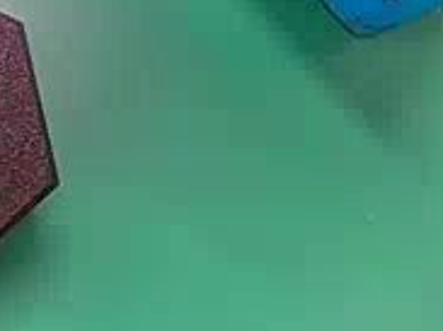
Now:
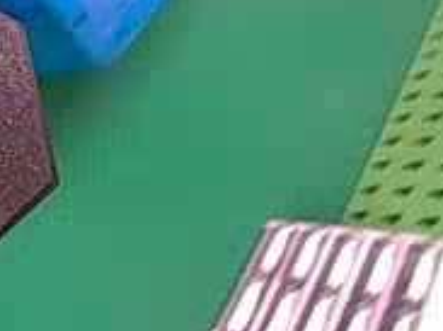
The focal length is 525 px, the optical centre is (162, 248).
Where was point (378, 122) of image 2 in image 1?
out of view
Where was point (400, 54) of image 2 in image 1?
out of view
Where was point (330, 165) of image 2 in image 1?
out of view
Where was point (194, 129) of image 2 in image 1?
out of view
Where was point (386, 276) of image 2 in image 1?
out of view
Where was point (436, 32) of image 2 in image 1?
out of view
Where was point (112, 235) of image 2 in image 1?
out of view
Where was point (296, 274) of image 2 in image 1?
out of view
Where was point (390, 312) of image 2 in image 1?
out of view
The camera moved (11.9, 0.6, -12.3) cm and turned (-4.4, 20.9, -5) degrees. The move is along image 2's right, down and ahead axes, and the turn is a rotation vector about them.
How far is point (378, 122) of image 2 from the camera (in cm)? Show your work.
Same point in image 1: out of view, so can't triangulate
Depth ≈ 83.6 cm
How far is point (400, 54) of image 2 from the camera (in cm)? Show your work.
Same point in image 1: out of view, so can't triangulate
Depth ≈ 86.7 cm
